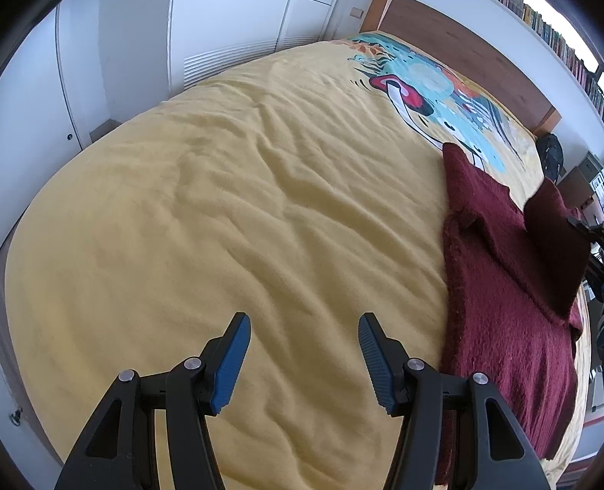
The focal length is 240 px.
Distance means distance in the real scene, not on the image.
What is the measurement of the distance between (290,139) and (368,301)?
0.201 meters

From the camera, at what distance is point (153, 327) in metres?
0.135

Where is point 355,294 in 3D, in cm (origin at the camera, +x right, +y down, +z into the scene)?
(4.2, 3.9, 17.8)

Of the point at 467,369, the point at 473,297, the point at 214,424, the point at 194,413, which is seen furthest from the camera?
the point at 473,297

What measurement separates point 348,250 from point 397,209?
8.4cm

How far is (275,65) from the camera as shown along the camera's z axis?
1.341ft

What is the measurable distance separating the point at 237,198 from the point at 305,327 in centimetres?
12.6

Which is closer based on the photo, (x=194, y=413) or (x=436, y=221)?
(x=194, y=413)

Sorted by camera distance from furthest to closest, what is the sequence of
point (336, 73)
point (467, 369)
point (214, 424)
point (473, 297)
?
point (336, 73) → point (473, 297) → point (467, 369) → point (214, 424)

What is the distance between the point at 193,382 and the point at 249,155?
0.224 metres

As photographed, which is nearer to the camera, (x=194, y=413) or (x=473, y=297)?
(x=194, y=413)

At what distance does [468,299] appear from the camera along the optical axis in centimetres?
17.9

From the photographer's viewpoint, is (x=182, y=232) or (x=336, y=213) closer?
(x=182, y=232)

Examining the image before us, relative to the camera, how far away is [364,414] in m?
0.135

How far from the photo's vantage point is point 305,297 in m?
0.170

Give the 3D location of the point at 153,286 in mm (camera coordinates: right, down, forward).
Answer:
(-112, 30, 150)

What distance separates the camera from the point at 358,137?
0.962 feet

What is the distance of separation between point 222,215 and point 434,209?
233 millimetres

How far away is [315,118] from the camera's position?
0.980ft

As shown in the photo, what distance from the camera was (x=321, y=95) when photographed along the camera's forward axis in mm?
348

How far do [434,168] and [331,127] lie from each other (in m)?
0.167

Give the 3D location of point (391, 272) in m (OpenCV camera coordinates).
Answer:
(0.077, 0.023, 0.193)

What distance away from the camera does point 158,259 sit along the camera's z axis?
0.162m
